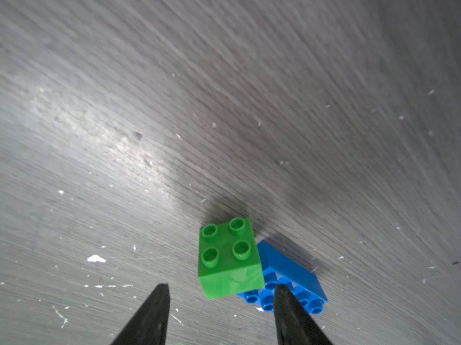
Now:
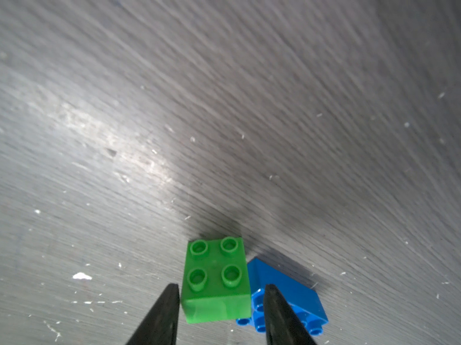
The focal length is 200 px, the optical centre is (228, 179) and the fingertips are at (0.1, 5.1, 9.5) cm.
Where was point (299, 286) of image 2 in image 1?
[301, 270]
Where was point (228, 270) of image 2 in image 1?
[238, 246]
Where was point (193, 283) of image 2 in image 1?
[206, 261]
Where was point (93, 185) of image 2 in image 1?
[118, 167]
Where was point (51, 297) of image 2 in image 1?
[63, 280]
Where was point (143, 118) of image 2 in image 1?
[171, 104]
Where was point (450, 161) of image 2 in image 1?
[437, 152]
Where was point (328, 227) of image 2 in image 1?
[330, 212]
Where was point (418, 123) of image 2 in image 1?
[411, 117]
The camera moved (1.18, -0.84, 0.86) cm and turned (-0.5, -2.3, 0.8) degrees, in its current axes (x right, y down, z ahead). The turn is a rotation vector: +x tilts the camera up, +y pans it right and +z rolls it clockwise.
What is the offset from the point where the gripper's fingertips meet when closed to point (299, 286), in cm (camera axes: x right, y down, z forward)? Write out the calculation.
In image 1: (301, 270)
Lens distortion: small
Corrected for the turn = (301, 270) rotated by (0.5, 2.3, -0.8) degrees = (311, 268)
Disparity in y = 268 - 286 = -18 px
Pixels from centre = 268 - 179 = 89 px
Depth = (focal length × move down - pixels from centre × move ahead) / disparity = (200 × (-0.84) - 89 × 0.86) / (-18) = (-168 - 76.54) / (-18) = -244.54 / (-18) = 13.6 cm
Right of the camera ≈ 4.8 cm
Down from the camera ≈ 6.8 cm
Offset = (right, down, depth) - fingertips = (4.8, 6.8, 13.6) - (0.1, 5.1, 9.5) = (4.7, 1.7, 4.1) cm
Would closing now pinch that exact spot? no
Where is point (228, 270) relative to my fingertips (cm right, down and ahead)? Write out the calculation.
In image 1: (238, 246)
Lens distortion: small
Corrected for the turn = (238, 246) rotated by (0.5, 2.3, -0.8) degrees = (247, 244)
Disparity in y = 244 - 270 = -26 px
Pixels from centre = 244 - 179 = 65 px
Depth = (focal length × move down - pixels from centre × move ahead) / disparity = (200 × (-0.84) - 65 × 0.86) / (-26) = (-168 - 55.9) / (-26) = -223.9 / (-26) = 8.6 cm
Right of the camera ≈ 0.0 cm
Down from the camera ≈ 3.7 cm
Offset = (right, down, depth) - fingertips = (0.0, 3.7, 8.6) - (0.1, 5.1, 9.5) = (-0.1, -1.4, -0.9) cm
Would closing now pinch that exact spot? maybe
